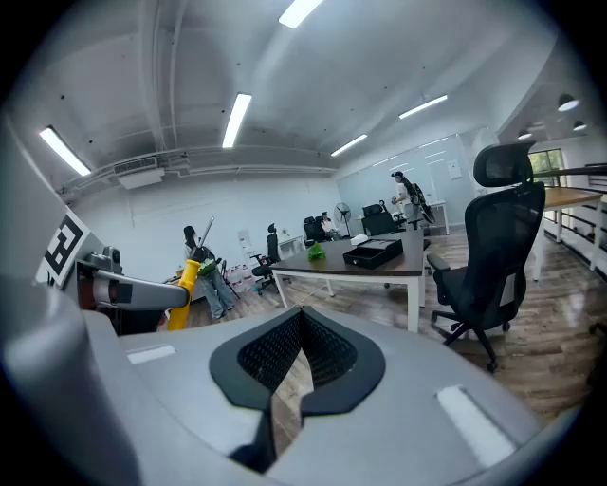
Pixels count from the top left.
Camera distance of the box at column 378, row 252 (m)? 0.705
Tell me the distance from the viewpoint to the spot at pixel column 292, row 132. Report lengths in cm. 350.3
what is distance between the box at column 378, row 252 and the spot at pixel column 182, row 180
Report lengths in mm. 3980
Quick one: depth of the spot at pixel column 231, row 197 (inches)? 129.0
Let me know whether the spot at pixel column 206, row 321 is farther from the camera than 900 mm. yep
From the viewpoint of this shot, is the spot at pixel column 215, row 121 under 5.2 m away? yep
